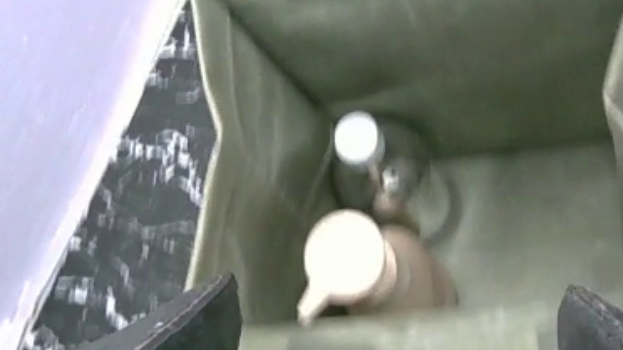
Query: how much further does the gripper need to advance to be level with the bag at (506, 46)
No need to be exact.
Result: About 26 centimetres
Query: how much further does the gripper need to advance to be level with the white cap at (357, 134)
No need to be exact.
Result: About 24 centimetres
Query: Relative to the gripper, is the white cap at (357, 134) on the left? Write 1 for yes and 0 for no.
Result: 1
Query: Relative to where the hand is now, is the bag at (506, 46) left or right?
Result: Right
